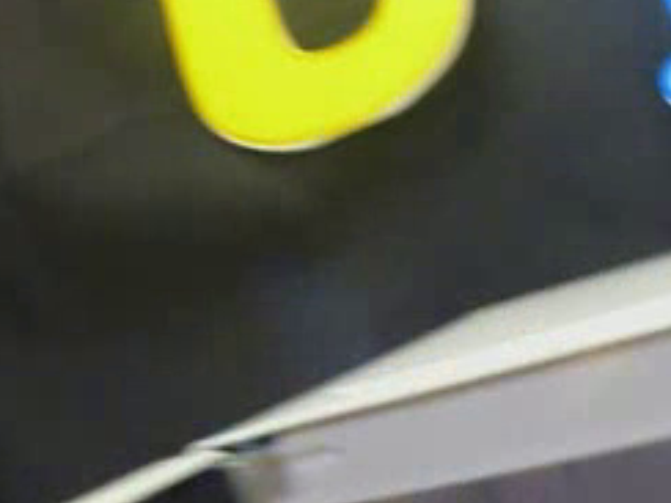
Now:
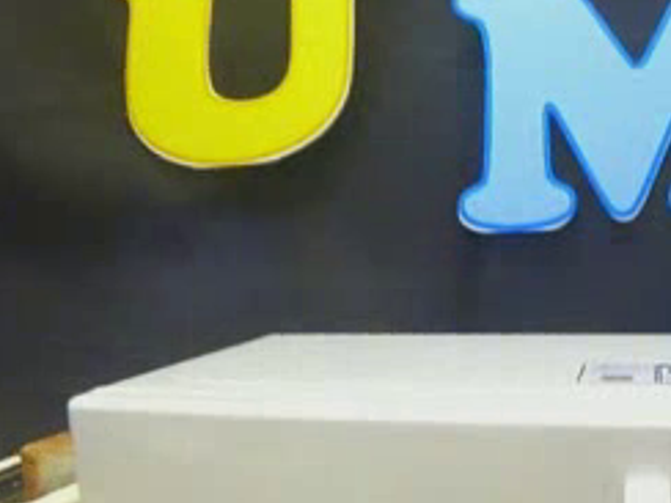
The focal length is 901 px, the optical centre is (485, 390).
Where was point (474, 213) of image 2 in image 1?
out of view
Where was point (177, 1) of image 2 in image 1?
out of view
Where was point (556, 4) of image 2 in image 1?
out of view
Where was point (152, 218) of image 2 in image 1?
[270, 232]
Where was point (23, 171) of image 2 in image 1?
[99, 214]
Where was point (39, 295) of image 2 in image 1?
[165, 357]
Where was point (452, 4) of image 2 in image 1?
out of view
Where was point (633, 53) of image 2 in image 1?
out of view
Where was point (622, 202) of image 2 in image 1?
out of view
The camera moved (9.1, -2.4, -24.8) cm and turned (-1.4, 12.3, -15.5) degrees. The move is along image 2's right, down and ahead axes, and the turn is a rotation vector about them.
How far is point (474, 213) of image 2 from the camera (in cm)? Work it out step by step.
Same point in image 1: out of view, so can't triangulate
Depth ≈ 85.2 cm
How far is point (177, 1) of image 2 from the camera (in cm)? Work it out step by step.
Same point in image 1: out of view, so can't triangulate
Depth ≈ 88.0 cm
